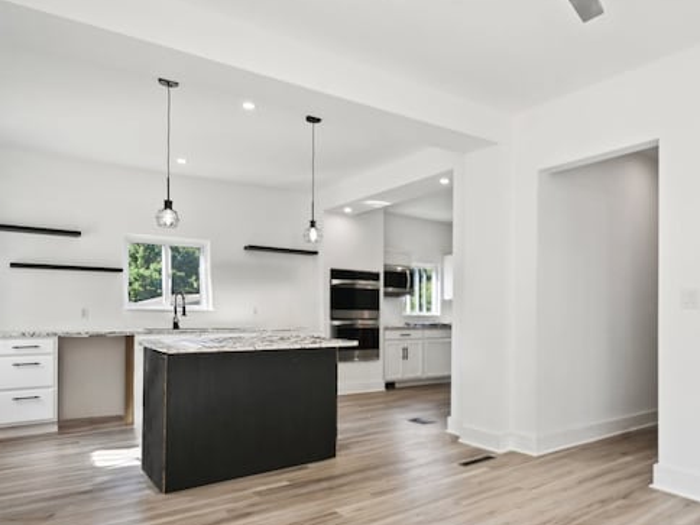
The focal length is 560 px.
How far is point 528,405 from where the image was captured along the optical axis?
13.7ft

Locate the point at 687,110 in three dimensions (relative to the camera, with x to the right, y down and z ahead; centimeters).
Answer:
(205, -92, 328)

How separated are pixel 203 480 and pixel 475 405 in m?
2.17

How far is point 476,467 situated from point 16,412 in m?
3.96

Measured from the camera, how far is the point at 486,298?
4506 millimetres

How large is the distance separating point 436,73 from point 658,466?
2.89 metres

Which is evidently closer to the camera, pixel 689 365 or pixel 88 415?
pixel 689 365

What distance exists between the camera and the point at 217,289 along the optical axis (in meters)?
6.75

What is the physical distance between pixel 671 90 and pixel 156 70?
3.06 meters

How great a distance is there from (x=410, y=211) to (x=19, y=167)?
15.8 ft

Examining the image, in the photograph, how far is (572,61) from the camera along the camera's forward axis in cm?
351

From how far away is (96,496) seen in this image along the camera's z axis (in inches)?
135

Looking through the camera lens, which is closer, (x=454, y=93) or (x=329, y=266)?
(x=454, y=93)

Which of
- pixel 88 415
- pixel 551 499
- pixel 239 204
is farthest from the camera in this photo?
pixel 239 204

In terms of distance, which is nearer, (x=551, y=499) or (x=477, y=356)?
(x=551, y=499)

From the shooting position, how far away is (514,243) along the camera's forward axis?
4.39 meters

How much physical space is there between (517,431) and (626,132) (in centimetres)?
234

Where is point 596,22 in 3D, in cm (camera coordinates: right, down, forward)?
(136, -133, 303)

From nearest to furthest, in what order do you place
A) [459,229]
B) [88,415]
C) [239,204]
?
[459,229] → [88,415] → [239,204]

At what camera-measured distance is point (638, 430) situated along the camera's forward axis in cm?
480

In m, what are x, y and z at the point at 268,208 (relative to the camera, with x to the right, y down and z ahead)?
(-1.02, -0.67, 7.19)

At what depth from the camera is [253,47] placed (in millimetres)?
3244

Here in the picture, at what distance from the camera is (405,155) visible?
5670 mm
